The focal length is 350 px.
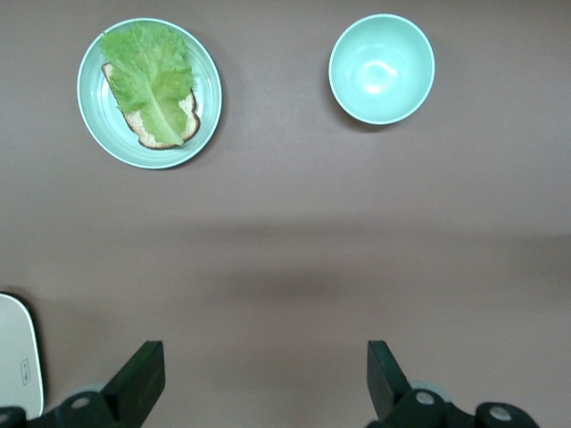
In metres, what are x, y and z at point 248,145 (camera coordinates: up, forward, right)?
(0.106, 0.508, -0.059)

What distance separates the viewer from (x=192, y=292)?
547 mm

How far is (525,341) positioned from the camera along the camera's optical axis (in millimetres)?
558

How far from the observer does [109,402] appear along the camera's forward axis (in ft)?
0.36

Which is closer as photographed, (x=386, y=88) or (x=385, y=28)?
(x=385, y=28)

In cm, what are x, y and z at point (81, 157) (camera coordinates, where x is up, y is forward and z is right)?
(9.0, 51.2, -30.9)

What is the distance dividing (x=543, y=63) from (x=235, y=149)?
45.6 centimetres

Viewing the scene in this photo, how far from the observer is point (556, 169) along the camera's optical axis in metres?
0.51

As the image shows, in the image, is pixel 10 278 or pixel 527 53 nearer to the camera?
pixel 527 53

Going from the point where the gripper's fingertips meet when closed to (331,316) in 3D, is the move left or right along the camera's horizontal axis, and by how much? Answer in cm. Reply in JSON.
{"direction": "right", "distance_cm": 7.9}

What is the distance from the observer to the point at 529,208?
1.708 ft

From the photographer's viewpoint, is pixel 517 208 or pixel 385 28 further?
pixel 517 208

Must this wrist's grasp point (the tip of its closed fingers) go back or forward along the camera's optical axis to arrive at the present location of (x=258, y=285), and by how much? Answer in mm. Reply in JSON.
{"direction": "forward", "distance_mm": 380}

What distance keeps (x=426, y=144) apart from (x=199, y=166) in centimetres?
33.6

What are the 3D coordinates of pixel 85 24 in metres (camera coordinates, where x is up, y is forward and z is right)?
(0.272, 0.481, -0.285)

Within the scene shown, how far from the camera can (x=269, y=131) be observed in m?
0.51

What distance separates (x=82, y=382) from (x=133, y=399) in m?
0.58

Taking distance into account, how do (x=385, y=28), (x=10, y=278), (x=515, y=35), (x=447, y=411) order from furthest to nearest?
(x=10, y=278) → (x=515, y=35) → (x=385, y=28) → (x=447, y=411)

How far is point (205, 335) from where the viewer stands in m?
0.56

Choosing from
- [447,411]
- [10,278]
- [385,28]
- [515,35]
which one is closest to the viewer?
[447,411]

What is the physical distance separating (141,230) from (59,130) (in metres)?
0.19

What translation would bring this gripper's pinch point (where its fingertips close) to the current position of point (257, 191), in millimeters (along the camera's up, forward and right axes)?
(102, 355, -36)

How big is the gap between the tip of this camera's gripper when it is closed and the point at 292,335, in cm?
41.4

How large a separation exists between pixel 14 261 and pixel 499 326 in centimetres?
77.9

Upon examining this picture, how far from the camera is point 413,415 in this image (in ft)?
0.32

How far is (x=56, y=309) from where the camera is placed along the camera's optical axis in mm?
553

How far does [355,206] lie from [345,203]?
15mm
